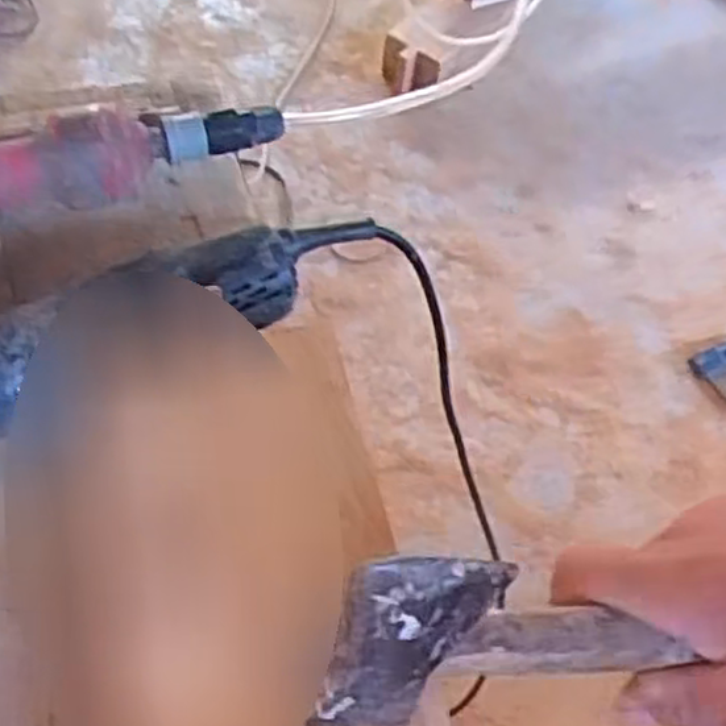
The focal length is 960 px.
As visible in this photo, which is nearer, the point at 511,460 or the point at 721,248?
the point at 511,460

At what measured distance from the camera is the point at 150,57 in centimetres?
168.2

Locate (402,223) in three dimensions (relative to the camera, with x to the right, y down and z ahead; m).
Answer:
(0.060, -0.216, 1.520)

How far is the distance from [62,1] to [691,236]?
3.736 ft

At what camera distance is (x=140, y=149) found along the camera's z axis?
0.485 metres

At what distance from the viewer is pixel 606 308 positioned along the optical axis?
1.490 meters

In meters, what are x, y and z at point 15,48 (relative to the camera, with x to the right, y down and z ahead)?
(-0.585, -0.528, 1.624)

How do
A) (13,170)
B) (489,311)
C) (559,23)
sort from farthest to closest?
1. (559,23)
2. (489,311)
3. (13,170)

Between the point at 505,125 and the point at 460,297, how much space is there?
0.352m

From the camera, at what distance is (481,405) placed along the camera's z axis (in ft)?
4.498

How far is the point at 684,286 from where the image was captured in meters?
1.535

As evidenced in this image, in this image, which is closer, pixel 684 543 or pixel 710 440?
pixel 684 543

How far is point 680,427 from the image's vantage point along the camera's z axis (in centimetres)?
138.0

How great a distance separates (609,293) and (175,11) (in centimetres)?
89.8

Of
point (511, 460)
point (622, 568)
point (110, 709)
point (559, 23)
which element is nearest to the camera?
point (622, 568)

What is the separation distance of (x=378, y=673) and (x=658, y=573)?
10.7cm

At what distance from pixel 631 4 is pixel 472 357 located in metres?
0.894

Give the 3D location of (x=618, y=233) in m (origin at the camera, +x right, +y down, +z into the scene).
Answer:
(0.405, -0.203, 1.573)

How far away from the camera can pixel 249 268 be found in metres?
0.489

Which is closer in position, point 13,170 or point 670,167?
point 13,170

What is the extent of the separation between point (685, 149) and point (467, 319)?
1.773 feet

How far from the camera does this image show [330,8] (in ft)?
5.905

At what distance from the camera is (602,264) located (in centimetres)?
153.8
